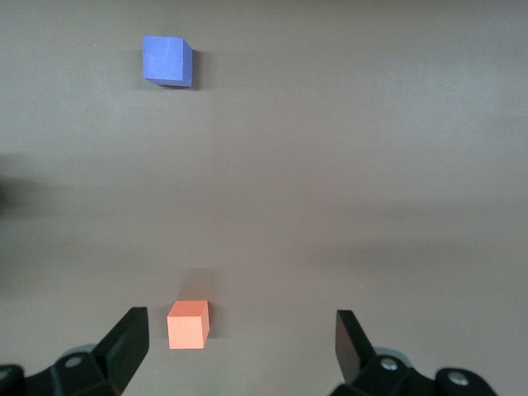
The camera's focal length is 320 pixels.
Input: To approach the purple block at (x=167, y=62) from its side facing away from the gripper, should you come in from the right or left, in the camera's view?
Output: Left.
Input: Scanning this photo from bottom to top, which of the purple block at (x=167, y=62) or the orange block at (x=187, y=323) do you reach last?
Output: The purple block.
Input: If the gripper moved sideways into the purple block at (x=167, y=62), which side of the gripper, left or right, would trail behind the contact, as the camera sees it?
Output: Right.
